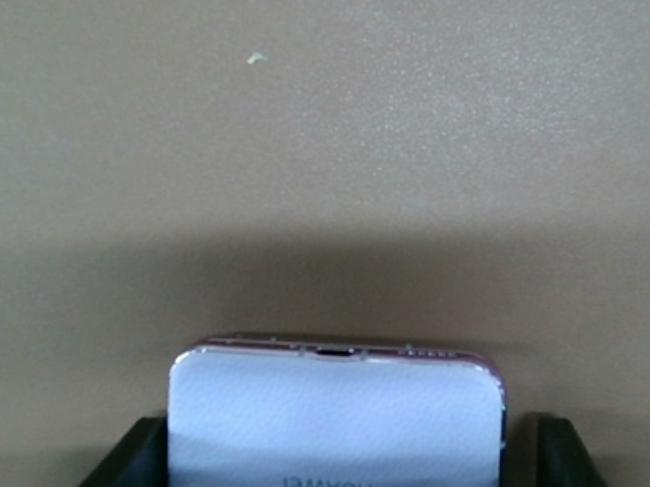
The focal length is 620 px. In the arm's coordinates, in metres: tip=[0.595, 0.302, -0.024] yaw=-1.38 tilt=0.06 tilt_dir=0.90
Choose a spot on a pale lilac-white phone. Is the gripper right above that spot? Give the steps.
Pale lilac-white phone: at (328, 459)
Spot straight below the gripper: (355, 432)
Error right in the picture: about -0.003 m
Error up in the picture: about 0.008 m, after correcting for the viewing angle (in raw pixels, the point is below the landing spot)
Picture right, in the arm's axes = (cos(yaw), sin(yaw)) = (cos(-1.38), sin(-1.38)) = (0.190, -0.982)
Picture up, in the arm's axes = (-sin(yaw), cos(yaw)) = (0.982, 0.190)
Move = error right * picture right + error up * picture up = -0.003 * (0.190, -0.982) + 0.008 * (0.982, 0.190) = (0.007, 0.004) m
Goal = tip + move = (0.595, 0.302) + (0.007, 0.004) = (0.602, 0.306) m
Distance to move = sqrt(0.007^2 + 0.004^2) = 0.008 m
Lined up (within 0.02 m)? 0.008 < 0.02, so yes
